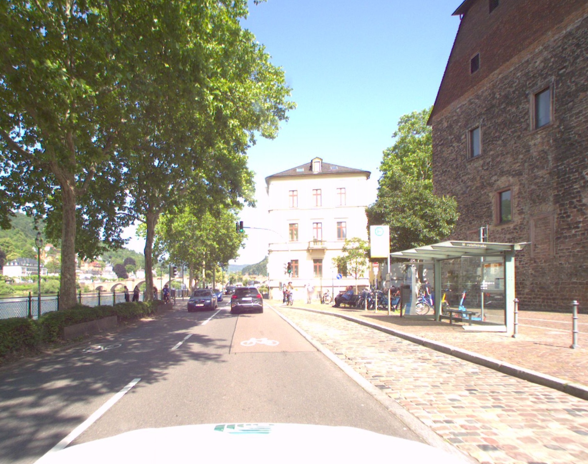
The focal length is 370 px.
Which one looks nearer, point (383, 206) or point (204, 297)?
point (383, 206)

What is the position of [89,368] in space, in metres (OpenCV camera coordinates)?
(-4.05, 2.63, 6.58)

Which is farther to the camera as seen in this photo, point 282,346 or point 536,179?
point 536,179

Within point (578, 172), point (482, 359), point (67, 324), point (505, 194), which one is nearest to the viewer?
point (482, 359)

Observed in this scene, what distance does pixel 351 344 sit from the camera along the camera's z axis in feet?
29.3

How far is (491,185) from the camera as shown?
84.9ft

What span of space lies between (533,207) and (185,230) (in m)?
33.3

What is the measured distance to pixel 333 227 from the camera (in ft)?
143

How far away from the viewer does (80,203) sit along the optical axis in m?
22.5

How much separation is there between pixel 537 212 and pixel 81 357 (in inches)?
914

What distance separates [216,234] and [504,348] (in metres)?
40.4

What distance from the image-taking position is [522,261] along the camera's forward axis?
2291 cm

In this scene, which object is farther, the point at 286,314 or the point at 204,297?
the point at 204,297

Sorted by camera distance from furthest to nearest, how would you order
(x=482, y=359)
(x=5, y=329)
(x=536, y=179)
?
(x=536, y=179)
(x=5, y=329)
(x=482, y=359)

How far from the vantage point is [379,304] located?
21.5 m

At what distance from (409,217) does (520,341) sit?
32.5 feet

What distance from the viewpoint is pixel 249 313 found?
19.6 metres

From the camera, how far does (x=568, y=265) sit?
20.4m

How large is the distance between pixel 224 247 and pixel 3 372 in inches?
1572

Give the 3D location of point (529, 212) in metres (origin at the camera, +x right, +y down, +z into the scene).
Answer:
(12.54, -0.89, 22.84)

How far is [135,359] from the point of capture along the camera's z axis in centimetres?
740

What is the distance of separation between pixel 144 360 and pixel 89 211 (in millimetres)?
19936

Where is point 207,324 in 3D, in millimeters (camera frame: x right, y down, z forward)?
(-3551, 3671, 14342)
